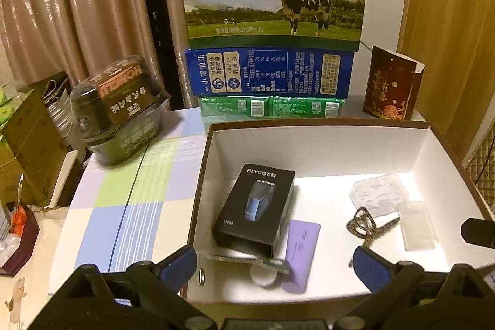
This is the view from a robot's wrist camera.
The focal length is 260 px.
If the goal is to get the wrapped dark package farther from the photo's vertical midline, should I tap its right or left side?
right
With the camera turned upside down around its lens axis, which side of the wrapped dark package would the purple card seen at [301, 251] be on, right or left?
left
